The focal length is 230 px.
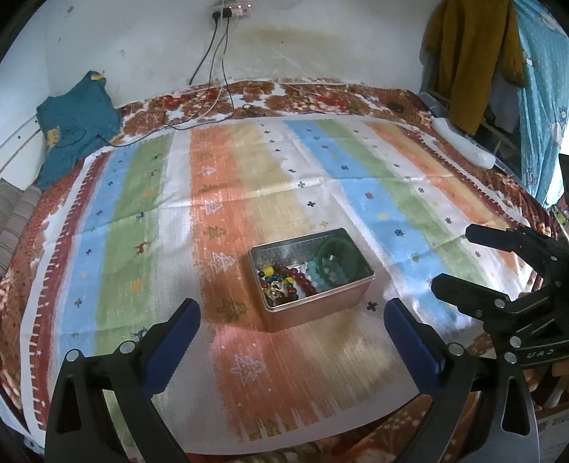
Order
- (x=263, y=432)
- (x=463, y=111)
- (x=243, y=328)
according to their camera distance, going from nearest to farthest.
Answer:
(x=263, y=432) < (x=243, y=328) < (x=463, y=111)

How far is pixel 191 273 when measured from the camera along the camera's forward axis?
12.20 inches

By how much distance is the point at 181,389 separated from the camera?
19.3 cm

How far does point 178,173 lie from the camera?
0.48 metres

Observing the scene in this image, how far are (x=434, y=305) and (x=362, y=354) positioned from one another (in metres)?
0.15

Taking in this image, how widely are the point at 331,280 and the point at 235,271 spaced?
0.470 ft

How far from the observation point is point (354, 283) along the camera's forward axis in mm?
253

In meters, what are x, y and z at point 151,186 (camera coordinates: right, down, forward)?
(-0.303, -0.104, 0.450)

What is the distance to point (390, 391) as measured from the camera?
0.20 meters

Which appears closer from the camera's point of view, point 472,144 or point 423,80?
point 472,144

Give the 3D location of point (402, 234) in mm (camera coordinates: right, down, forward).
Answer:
(229, 5, 402)

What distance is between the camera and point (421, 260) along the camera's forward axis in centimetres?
36.1

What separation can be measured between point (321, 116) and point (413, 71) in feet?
2.80

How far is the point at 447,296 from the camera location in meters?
0.11

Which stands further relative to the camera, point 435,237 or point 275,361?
point 435,237

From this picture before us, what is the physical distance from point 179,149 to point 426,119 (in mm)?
1153

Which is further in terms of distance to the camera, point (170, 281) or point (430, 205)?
point (430, 205)

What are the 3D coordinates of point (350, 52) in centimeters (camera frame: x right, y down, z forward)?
(32.7, -92.2, 86.6)

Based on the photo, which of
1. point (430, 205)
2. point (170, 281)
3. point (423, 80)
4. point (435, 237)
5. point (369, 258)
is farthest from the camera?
point (423, 80)

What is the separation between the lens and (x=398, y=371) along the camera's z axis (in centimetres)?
21.5

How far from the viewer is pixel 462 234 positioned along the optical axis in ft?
1.38

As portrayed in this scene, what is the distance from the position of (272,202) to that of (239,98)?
2.121ft

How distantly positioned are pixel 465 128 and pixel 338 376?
1.20 meters
